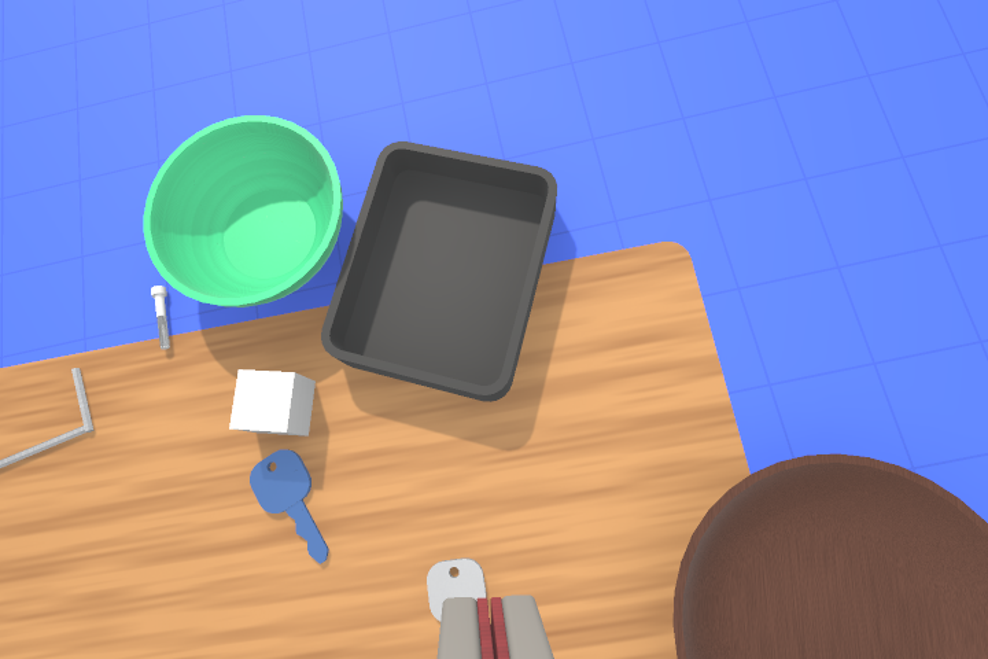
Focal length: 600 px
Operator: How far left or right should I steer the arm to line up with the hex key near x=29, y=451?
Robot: Left 188 millimeters.
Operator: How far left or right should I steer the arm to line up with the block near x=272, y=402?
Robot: Left 76 millimeters.
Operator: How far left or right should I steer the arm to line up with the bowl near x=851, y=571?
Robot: Right 135 millimeters.
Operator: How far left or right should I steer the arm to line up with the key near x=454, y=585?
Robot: Left 6 millimeters.
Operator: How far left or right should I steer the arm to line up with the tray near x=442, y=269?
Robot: Left 9 millimeters.
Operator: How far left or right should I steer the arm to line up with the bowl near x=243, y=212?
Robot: Left 99 millimeters.
